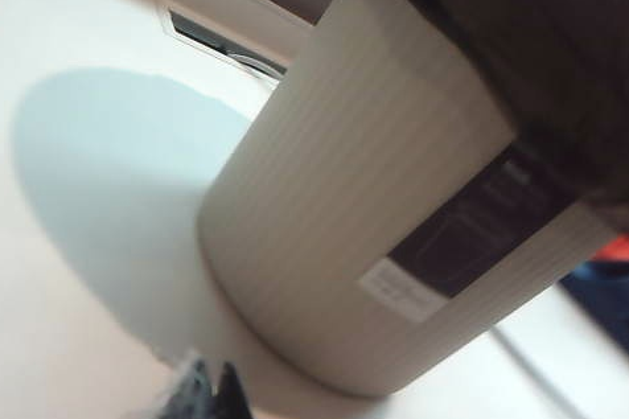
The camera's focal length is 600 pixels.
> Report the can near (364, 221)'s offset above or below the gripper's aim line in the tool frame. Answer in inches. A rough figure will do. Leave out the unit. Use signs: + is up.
-4
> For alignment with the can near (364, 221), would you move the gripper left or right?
right
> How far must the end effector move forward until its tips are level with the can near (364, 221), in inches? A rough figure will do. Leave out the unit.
7
